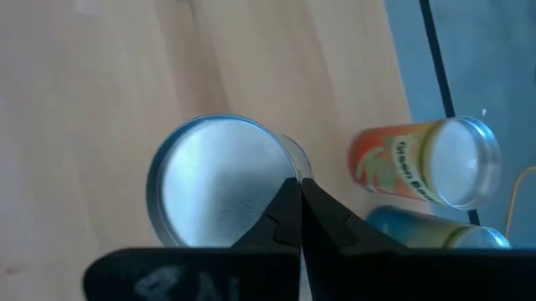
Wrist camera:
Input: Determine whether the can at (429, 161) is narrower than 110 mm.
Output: Yes.
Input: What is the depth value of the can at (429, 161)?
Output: Roughly 18.7 cm.
